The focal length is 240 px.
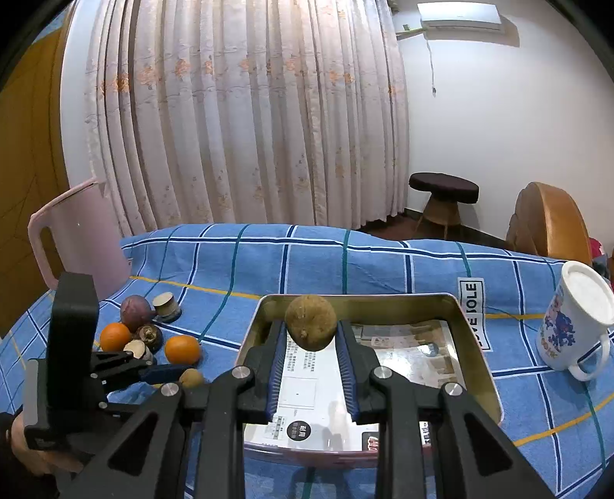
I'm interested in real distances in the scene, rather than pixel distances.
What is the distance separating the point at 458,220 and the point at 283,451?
6.894 ft

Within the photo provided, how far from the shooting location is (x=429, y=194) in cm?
215.9

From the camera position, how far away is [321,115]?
4.298ft

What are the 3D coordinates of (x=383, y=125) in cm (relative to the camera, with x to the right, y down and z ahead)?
(62.6, -104.3, 171.5)

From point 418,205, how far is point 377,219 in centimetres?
60.6

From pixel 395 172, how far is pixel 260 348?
2292mm

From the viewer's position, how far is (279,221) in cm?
138.2

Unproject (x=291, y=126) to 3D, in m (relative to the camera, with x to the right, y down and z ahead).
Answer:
(-0.083, -0.677, 1.185)

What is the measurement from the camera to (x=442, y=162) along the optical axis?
1.94 m

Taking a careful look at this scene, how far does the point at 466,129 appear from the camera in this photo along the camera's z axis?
5.343 ft

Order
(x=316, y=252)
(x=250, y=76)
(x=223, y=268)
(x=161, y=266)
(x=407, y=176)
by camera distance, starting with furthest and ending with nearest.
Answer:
1. (x=407, y=176)
2. (x=250, y=76)
3. (x=161, y=266)
4. (x=223, y=268)
5. (x=316, y=252)

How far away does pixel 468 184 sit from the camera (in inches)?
62.24

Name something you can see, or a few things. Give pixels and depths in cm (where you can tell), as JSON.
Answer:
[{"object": "pink jug", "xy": [82, 239]}, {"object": "stool", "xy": [443, 189], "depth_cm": 153.0}, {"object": "open tin", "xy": [360, 299], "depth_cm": 22.3}, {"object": "wooden chair", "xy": [550, 223]}, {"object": "round brown fruit", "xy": [311, 322], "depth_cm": 10.8}, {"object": "white printed mug", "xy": [577, 316]}]

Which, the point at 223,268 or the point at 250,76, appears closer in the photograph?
the point at 223,268

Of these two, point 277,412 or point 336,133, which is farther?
point 336,133

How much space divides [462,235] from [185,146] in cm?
222.4

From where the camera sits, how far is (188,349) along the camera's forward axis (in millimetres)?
200

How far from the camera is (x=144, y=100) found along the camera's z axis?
0.67 m
